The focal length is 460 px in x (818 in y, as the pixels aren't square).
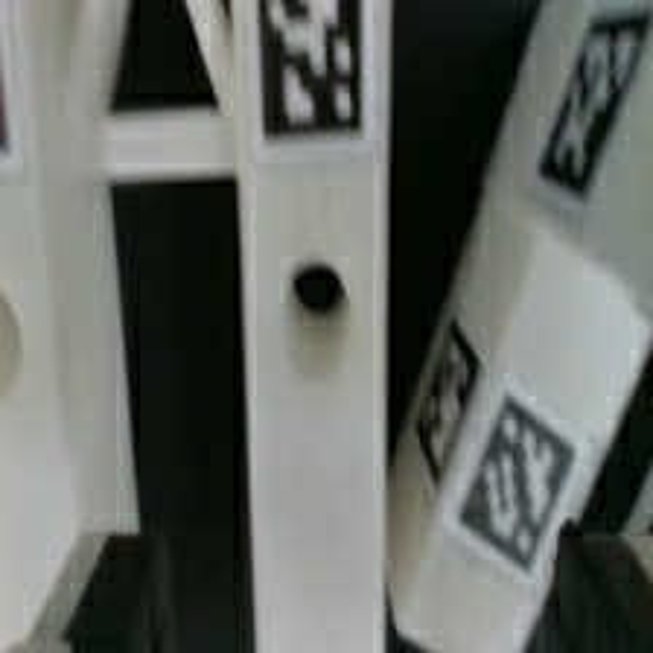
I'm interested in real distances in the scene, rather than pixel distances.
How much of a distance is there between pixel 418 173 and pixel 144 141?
0.067 m

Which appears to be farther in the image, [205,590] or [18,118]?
[205,590]

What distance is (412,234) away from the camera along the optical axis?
0.409ft

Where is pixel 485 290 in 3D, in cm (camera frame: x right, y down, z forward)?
(3.7, -0.4, 11.0)

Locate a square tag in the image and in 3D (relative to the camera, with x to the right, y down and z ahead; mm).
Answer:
(313, 65), at (-3, -28, 90)

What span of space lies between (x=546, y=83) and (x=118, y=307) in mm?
112

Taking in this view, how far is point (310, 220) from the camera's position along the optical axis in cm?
9.5

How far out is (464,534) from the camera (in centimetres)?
10.6

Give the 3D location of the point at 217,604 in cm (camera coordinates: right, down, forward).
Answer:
(-3.5, 4.9, 14.3)

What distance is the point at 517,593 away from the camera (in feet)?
0.354

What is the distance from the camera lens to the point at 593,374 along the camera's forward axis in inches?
3.91

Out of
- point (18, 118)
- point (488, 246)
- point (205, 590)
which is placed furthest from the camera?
point (205, 590)

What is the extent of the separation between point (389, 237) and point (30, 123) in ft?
0.272

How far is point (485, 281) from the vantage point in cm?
11.1

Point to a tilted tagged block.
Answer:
[520, 409]

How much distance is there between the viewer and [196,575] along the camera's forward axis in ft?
0.464

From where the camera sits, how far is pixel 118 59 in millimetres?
109

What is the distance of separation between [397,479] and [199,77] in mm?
80

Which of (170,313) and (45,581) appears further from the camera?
(170,313)
